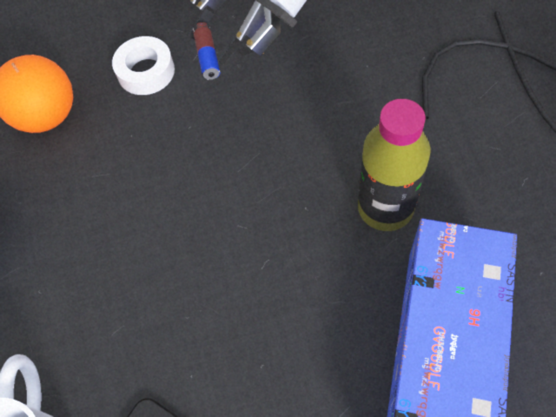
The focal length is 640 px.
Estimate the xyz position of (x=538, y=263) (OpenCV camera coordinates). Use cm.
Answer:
(21.1, 4.5, 52.0)

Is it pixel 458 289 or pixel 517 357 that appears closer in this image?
pixel 458 289

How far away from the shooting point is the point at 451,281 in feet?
1.459

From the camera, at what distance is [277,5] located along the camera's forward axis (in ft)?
1.551

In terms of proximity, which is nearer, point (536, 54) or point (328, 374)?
point (328, 374)

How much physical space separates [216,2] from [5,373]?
1.071 ft

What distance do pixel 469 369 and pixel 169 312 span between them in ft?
0.779

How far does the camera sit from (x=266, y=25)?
1.559 feet

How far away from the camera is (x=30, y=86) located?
0.558 metres

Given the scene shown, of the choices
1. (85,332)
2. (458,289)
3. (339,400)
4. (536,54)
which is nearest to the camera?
(458,289)

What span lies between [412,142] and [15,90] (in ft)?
1.134

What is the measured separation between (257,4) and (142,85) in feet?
0.565

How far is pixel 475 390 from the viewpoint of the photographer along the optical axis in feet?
1.348

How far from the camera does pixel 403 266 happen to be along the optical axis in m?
0.526

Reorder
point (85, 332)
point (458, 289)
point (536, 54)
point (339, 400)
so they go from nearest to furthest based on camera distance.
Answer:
point (458, 289)
point (339, 400)
point (85, 332)
point (536, 54)

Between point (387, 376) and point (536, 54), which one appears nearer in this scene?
point (387, 376)

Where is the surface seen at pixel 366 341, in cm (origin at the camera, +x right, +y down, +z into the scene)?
(6.9, 10.4, 50.0)

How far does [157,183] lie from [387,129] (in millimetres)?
235

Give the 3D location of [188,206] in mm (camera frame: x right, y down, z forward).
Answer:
(-79, -2, 564)

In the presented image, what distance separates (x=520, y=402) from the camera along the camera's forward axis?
472mm

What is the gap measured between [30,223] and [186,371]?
197 millimetres

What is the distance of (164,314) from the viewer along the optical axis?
20.50 inches

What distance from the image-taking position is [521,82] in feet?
1.963
